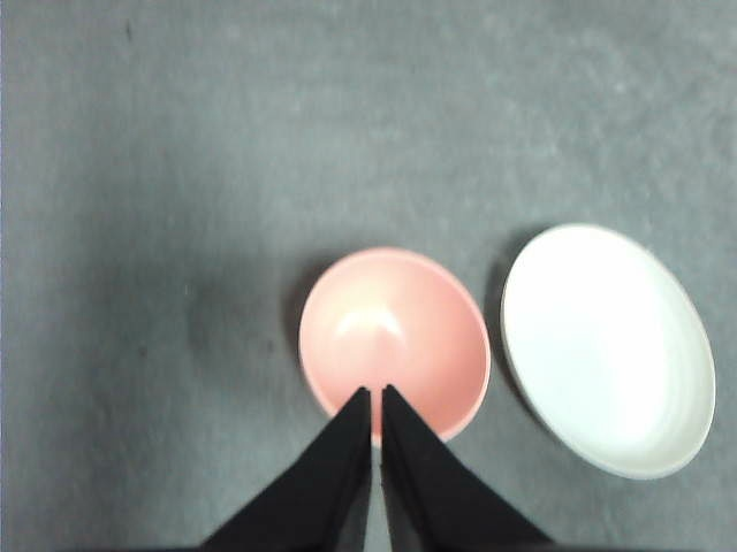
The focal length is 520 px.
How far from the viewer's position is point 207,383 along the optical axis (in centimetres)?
31.4

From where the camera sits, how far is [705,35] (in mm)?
716

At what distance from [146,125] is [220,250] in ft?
0.34

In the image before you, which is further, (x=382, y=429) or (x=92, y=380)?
(x=92, y=380)

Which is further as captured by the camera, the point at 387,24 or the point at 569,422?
the point at 387,24

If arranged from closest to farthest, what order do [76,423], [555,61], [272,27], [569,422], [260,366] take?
[76,423], [260,366], [569,422], [272,27], [555,61]

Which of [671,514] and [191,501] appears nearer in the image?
[191,501]

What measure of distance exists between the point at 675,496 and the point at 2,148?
0.53m

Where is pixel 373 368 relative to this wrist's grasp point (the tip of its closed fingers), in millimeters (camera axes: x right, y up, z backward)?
(-3, -32, -227)

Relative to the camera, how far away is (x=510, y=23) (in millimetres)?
561

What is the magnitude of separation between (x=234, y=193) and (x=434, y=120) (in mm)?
197

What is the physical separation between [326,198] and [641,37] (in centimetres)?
50.6

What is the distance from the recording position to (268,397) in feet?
1.06

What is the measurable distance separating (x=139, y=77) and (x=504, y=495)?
38.8 cm

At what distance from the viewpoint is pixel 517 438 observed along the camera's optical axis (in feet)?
1.23

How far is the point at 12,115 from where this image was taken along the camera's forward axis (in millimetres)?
331

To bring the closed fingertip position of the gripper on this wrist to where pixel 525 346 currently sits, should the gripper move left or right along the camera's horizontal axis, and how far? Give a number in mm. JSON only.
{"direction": "right", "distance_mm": 112}

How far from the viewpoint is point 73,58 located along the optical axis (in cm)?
36.1

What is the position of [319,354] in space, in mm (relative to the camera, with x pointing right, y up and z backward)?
(-35, -48, -321)

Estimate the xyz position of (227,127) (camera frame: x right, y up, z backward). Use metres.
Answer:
(-0.110, 0.110, -0.385)

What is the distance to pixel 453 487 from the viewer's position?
0.260 ft

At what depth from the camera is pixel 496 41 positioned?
540mm

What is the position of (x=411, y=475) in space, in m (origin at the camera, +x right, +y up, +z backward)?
(0.005, -0.031, -0.082)

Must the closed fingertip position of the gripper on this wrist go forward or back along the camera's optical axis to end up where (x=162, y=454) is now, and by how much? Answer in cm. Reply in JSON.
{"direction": "forward", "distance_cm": 16.8}

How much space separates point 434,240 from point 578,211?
0.535 ft

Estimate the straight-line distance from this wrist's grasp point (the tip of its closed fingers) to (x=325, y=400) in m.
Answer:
0.17

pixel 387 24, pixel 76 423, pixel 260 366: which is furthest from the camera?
pixel 387 24
